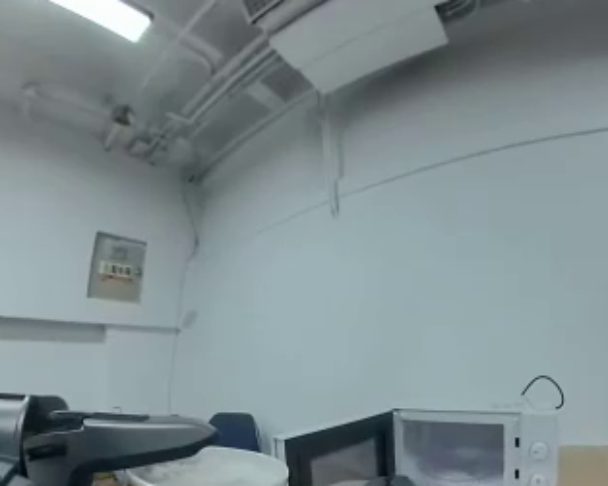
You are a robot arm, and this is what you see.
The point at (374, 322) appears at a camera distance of 1.33m.
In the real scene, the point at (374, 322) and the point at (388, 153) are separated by 0.94m, point to point.
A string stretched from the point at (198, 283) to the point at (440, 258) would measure 2.11m.
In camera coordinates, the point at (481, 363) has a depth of 0.93m.
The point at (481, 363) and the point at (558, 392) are 0.33m apart.
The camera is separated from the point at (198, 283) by 2.64m.
